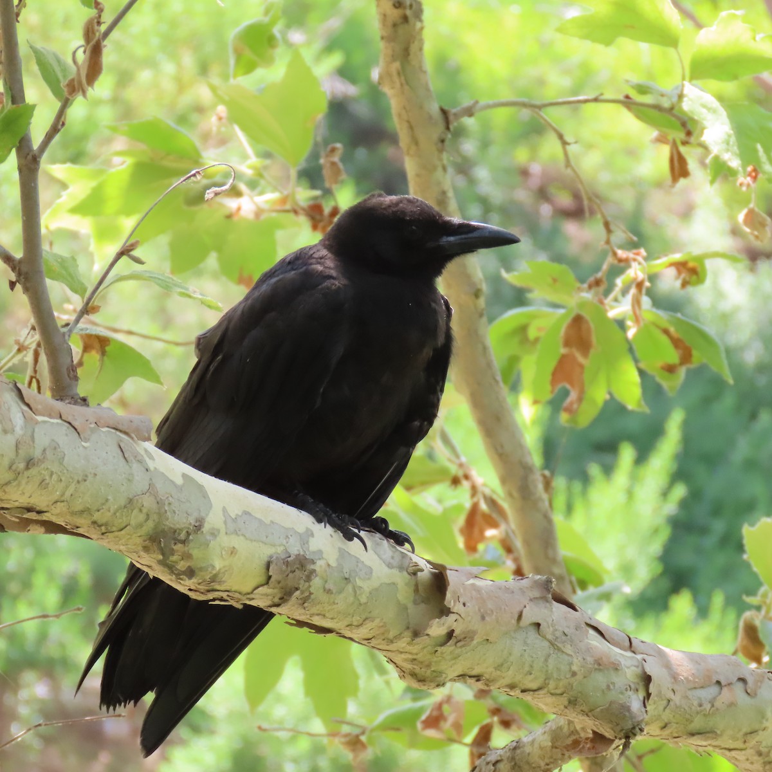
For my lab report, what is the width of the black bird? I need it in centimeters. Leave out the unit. 15.2
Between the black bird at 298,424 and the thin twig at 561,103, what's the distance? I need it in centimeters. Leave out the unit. 28.0
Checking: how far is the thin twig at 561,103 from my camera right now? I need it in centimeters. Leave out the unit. 99.4
